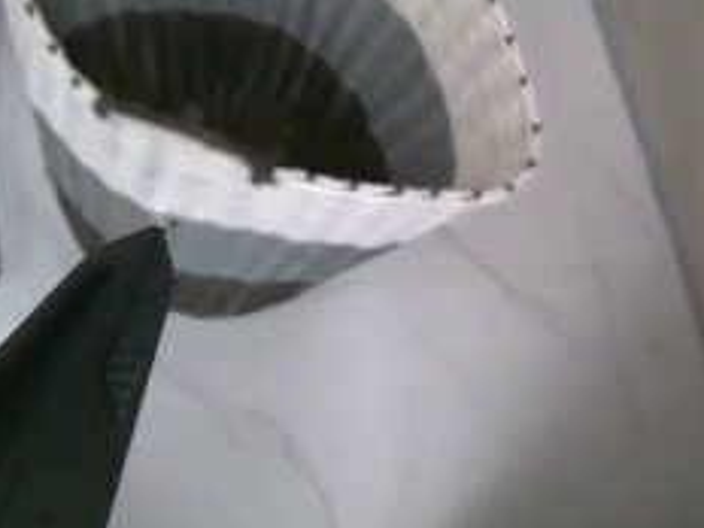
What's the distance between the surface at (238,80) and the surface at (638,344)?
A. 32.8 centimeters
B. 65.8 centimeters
B.
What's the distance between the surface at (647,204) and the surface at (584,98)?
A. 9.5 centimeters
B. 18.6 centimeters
B.
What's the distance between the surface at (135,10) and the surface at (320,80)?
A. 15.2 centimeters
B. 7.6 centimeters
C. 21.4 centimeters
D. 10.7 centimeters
C.
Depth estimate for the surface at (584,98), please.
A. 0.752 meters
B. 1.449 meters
B.
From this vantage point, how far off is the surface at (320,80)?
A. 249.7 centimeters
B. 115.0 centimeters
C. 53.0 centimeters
B.
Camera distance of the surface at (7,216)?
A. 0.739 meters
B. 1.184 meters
B.
